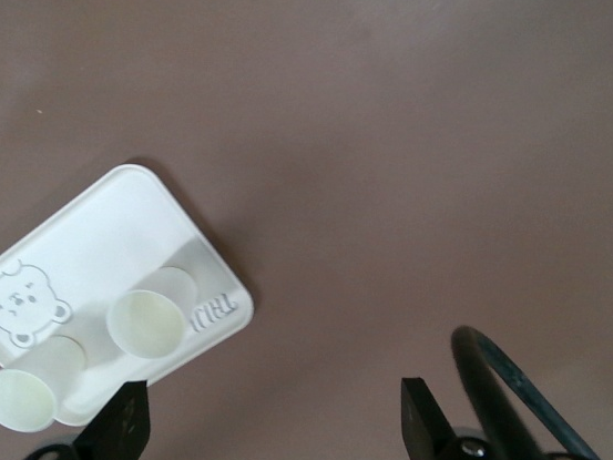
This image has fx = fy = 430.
(1) Give a pixel on the tray, and its distance along the optical axis in m. If something is missing from the image, reply None.
Solution: (112,238), 0.464 meters
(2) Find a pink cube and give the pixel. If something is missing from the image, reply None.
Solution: None
